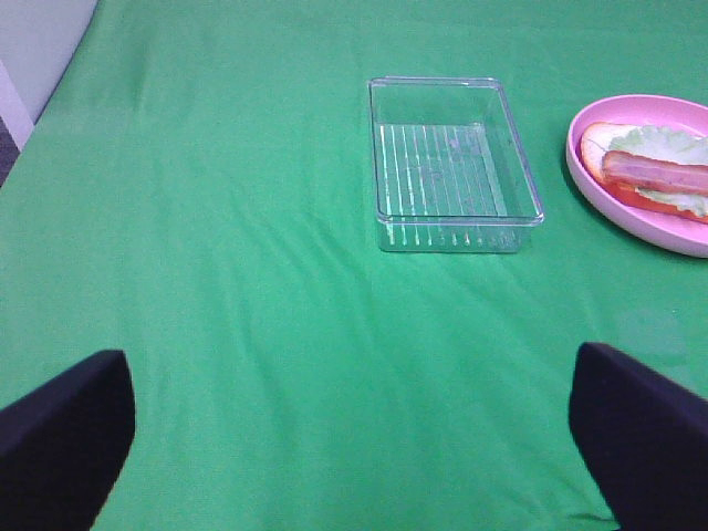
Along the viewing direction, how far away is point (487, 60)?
Close to 26.2 in.
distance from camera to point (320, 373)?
I'd estimate 15.4 in.
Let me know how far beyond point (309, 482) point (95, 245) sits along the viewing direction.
4.4 in behind.
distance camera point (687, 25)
About 29.0 in.
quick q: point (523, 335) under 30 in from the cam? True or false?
true
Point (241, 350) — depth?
It's roughly 15.8 in from the lens.
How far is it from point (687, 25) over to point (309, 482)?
My estimate is 29.8 in.
